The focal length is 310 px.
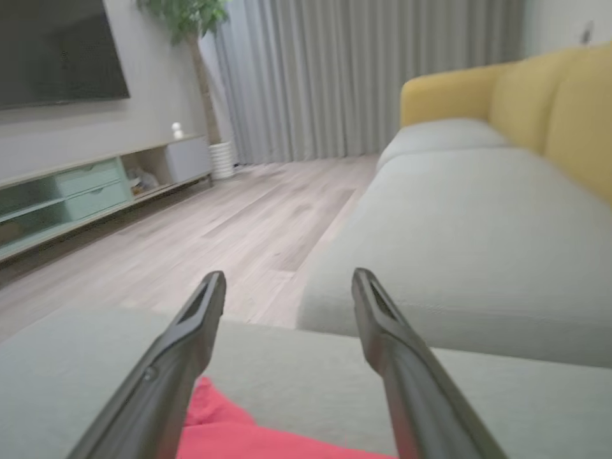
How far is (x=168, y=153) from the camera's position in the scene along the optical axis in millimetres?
2494

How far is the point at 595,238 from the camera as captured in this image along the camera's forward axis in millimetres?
525

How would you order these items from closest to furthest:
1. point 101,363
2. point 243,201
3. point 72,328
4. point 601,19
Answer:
1. point 101,363
2. point 72,328
3. point 601,19
4. point 243,201

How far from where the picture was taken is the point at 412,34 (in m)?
3.001

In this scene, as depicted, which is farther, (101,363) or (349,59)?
(349,59)

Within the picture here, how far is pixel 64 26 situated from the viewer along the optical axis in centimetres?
198.9

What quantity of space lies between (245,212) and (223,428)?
1.957 meters

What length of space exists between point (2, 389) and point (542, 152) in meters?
1.613

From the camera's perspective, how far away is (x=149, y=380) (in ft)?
0.215

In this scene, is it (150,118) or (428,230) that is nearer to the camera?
(428,230)

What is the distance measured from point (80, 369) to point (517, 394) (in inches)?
17.62

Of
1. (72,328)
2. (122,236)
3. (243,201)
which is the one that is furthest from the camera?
(243,201)

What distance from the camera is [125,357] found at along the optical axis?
1.133 ft

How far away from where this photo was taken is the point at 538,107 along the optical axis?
126.4 centimetres

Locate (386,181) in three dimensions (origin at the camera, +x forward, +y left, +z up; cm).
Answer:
(101.5, -24.7, 14.8)

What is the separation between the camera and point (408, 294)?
463 millimetres

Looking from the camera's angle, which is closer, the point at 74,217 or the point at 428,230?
the point at 428,230

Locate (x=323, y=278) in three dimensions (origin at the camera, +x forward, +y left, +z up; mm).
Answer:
(539, -30, -86)

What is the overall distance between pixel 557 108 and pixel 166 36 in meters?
3.144

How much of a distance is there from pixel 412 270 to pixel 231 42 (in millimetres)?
3849

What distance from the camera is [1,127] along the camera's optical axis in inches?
67.76

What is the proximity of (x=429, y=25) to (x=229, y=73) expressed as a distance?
2.096m

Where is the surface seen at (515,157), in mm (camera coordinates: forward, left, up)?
(1075, -678, 233)
